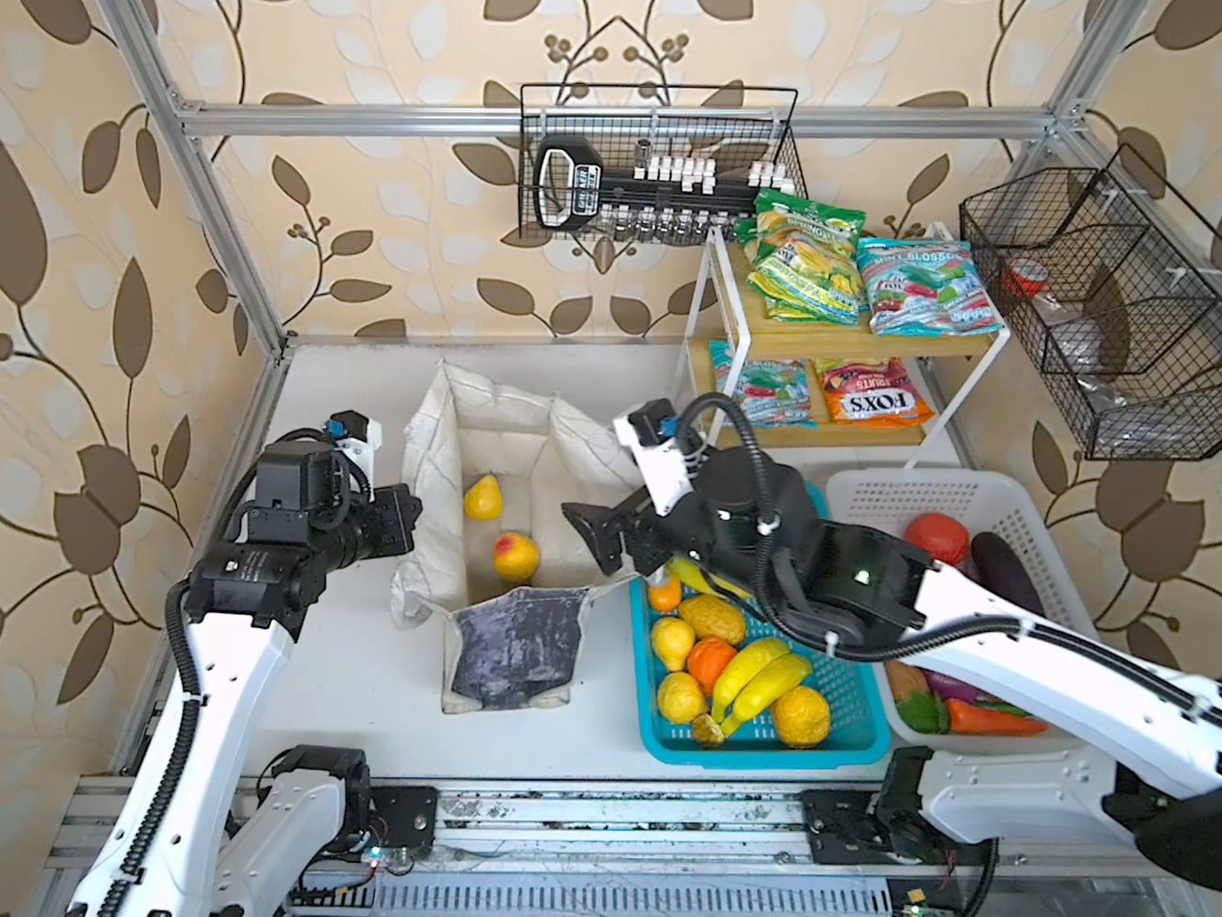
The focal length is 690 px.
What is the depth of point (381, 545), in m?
0.665
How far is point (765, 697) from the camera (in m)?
0.769
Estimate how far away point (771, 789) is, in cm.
78.2
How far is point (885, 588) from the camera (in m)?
0.471
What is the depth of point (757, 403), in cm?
89.3
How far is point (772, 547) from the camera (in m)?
0.487
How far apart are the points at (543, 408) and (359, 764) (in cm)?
42.1
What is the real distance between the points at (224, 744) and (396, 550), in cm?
24.4
